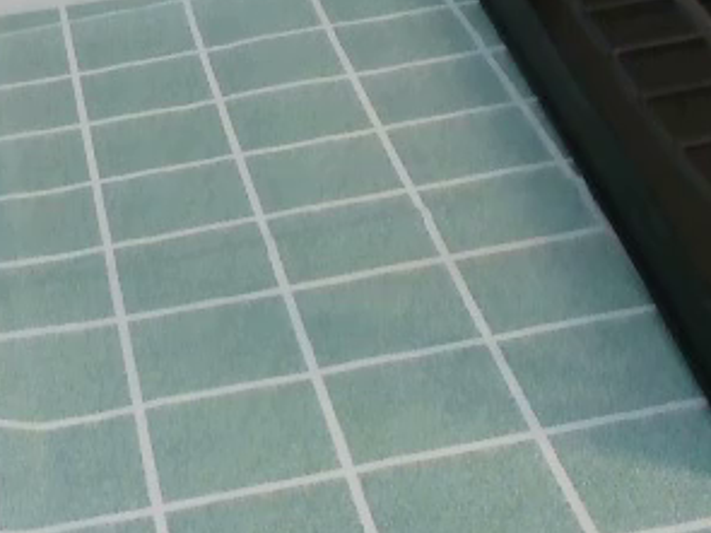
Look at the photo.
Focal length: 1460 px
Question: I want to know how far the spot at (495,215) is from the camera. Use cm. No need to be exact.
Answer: 43 centimeters.

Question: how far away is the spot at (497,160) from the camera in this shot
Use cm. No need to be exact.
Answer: 46 centimeters.

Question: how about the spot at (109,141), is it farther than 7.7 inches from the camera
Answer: Yes.

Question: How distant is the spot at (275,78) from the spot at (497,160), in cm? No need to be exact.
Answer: 9 centimeters.

